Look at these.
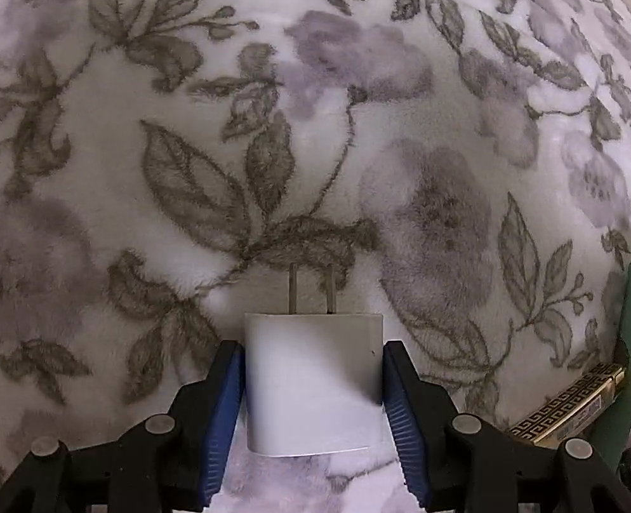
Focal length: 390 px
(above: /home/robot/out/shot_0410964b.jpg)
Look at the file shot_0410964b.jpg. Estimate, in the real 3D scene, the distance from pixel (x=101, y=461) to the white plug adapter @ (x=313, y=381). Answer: 6.1 cm
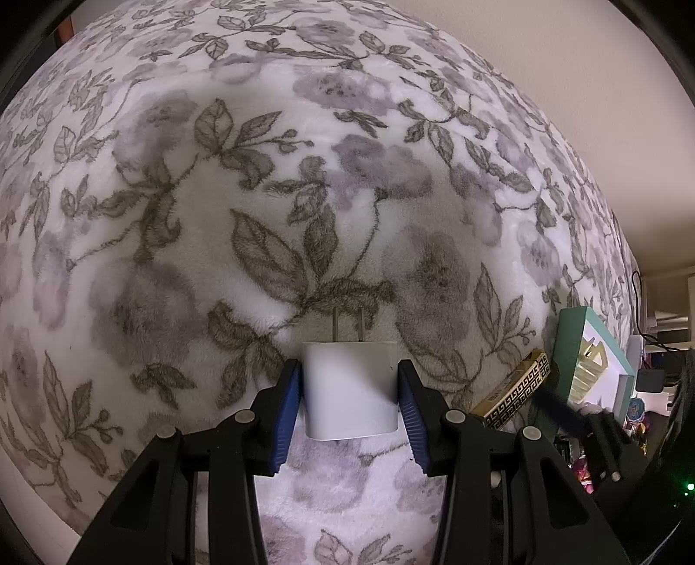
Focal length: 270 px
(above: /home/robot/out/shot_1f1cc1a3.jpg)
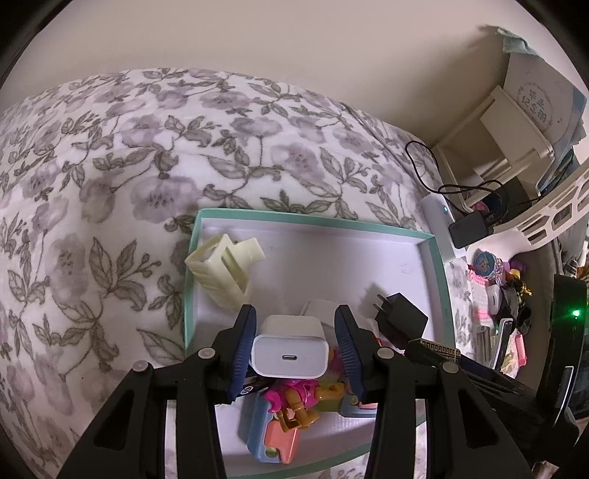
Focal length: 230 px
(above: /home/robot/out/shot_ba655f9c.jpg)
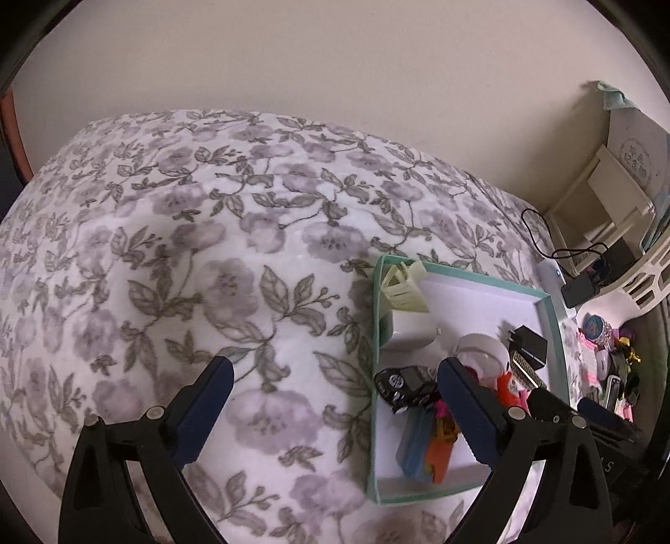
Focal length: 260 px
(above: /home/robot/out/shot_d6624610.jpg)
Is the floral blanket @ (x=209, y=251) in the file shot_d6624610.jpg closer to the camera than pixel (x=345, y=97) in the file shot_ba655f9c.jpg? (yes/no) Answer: yes
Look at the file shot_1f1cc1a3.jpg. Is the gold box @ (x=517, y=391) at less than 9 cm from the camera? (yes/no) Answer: no
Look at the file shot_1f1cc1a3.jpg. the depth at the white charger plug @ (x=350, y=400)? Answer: 10.6 cm
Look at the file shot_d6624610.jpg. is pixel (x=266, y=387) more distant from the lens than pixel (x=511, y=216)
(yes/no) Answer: no
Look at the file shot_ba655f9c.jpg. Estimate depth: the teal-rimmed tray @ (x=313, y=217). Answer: 21.0 cm
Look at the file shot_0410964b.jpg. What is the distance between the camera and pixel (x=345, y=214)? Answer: 14.2 cm
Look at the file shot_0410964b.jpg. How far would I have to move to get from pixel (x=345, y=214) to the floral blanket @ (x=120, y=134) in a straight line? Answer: 8.8 cm
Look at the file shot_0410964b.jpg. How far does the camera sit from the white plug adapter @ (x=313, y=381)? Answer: 10.6 cm
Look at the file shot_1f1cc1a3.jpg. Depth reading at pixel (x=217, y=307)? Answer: 11.7 cm
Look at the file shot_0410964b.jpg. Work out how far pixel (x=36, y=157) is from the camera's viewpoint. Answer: 11.4 cm
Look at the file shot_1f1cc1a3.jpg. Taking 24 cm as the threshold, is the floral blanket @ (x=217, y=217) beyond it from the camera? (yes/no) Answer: no
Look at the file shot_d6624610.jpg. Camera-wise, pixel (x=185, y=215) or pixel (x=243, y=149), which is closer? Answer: pixel (x=185, y=215)
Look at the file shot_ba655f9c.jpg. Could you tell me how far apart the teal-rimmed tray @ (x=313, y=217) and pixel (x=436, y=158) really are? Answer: 50.3 cm
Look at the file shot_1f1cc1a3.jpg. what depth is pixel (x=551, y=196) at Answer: 20.6 cm
